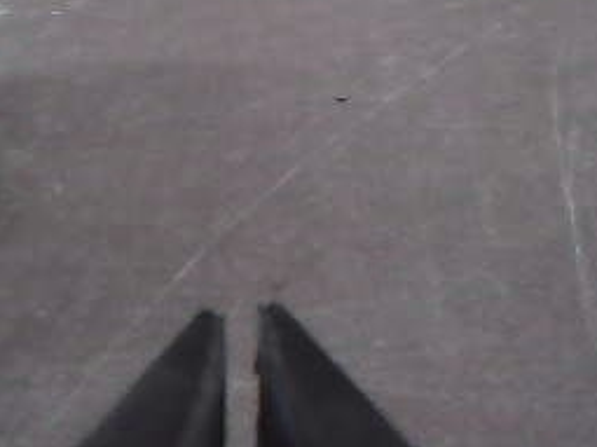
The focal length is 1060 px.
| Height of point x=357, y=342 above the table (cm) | 0.0 |
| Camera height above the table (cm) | 22.1 |
